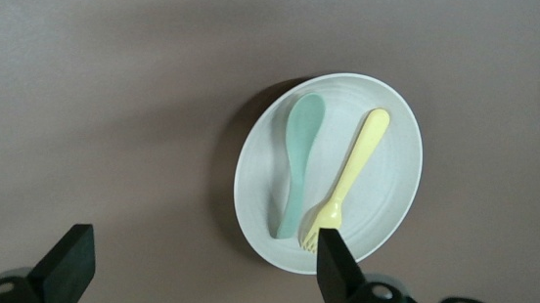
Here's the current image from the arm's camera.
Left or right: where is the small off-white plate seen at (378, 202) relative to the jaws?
right

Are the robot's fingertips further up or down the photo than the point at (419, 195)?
Down

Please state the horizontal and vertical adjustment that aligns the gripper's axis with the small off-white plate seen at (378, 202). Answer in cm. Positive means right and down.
(16.7, 6.0)

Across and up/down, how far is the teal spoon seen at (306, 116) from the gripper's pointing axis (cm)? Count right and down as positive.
(7.9, -3.7)

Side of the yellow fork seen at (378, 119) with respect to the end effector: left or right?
right

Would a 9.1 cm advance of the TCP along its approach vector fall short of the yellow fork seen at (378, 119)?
Yes

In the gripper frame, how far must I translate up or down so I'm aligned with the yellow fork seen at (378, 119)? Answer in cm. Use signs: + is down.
-3.1

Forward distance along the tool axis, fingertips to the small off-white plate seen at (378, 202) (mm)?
232

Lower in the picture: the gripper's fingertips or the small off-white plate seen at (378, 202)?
The gripper's fingertips

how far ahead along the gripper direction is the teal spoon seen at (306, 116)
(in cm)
18.2

